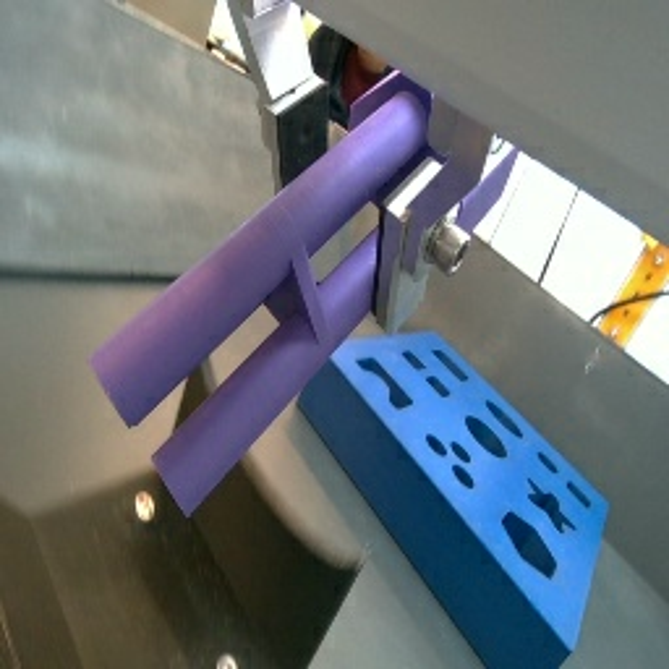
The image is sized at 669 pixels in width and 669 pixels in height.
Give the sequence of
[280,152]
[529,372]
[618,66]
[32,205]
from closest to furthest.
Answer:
1. [618,66]
2. [280,152]
3. [32,205]
4. [529,372]

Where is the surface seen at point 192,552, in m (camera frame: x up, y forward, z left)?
(-0.086, 0.212, 0.071)

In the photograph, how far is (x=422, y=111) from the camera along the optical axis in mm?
122

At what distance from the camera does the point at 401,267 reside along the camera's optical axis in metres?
0.11

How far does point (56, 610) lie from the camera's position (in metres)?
0.17

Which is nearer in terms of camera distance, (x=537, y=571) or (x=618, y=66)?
(x=618, y=66)

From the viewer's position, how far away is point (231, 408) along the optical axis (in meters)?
0.10

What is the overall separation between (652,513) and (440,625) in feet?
1.10

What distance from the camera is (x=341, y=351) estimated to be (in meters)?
0.35

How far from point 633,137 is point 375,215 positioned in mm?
605

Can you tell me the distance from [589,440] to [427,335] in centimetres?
21.3

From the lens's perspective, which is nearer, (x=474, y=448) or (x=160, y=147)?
(x=474, y=448)

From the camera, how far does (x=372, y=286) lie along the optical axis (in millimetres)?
125

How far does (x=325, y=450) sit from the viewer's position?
0.34m

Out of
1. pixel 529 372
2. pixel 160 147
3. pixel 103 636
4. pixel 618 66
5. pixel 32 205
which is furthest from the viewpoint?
pixel 529 372

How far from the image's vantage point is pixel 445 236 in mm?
105

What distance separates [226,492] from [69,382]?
13.0 centimetres

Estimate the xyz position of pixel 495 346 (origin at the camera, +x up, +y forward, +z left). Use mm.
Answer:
(-12, 545, -226)

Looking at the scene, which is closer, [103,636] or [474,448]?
[103,636]

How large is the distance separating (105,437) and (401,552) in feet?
0.69

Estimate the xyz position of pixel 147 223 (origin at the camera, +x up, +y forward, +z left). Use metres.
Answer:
(0.079, 0.385, 0.170)

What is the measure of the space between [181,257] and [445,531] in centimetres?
30.7

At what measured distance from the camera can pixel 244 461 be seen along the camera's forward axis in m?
0.20
